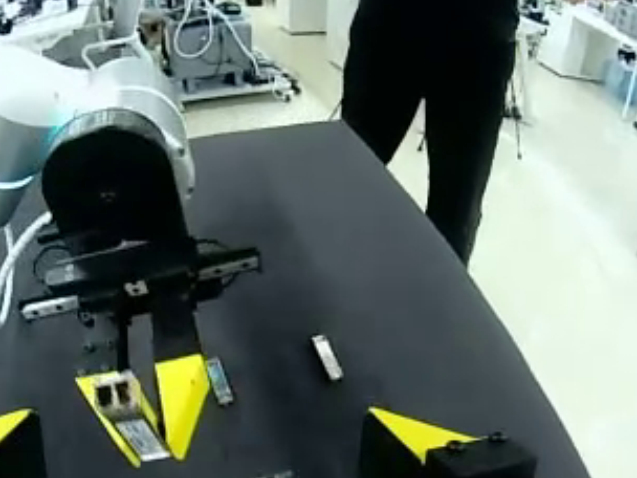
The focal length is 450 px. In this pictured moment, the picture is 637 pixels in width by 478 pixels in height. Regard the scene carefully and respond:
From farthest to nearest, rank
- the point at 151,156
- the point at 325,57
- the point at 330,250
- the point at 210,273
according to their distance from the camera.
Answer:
1. the point at 325,57
2. the point at 330,250
3. the point at 210,273
4. the point at 151,156

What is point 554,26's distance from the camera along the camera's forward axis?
12.512 ft

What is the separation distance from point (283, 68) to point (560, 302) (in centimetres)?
242.1

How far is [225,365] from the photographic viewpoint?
423mm

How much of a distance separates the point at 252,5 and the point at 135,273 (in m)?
5.169

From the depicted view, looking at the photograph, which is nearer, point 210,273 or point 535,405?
point 210,273

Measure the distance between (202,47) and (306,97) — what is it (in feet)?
2.464

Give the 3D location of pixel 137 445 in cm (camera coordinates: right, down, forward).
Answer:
(-6.5, 7.8, 14.2)

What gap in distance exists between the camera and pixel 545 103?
3.230m

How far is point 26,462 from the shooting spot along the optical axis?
7.7 centimetres

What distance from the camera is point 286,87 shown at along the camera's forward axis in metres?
2.632

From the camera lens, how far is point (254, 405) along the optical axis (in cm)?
39.4

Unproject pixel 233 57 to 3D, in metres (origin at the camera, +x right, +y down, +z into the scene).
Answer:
(-0.455, -1.072, 2.424)

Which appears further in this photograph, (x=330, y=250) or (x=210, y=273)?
(x=330, y=250)

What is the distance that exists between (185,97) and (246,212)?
6.684ft

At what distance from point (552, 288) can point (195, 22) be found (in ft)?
7.254

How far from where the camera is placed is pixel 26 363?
0.389 metres

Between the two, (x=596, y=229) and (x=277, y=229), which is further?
(x=596, y=229)

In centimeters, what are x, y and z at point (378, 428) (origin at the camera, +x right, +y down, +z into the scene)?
(1.6, 4.6, 10.2)

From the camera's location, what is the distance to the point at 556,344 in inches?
56.75

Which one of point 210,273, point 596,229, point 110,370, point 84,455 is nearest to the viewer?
point 110,370

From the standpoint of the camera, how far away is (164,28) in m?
2.232

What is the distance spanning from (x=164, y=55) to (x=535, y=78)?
332.2 centimetres
